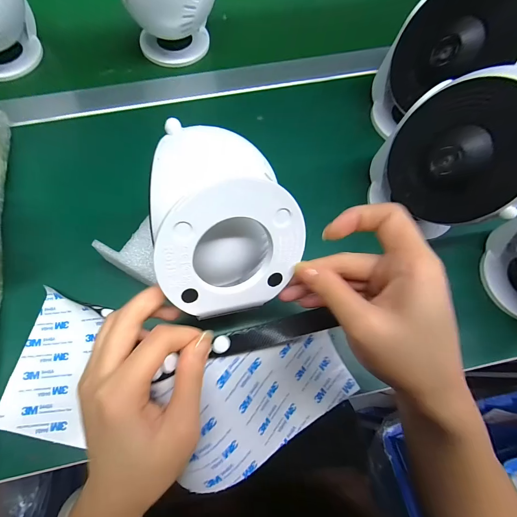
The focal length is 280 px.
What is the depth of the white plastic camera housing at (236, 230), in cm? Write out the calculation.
Edge pixels: (206, 125), (206, 318)
Real size ≈ 12.5 cm
Size in the image = 318 - 125 = 193 px
Depth = focal length × real size / size in the image = 280 × 12.5 / 193 = 18.1 cm
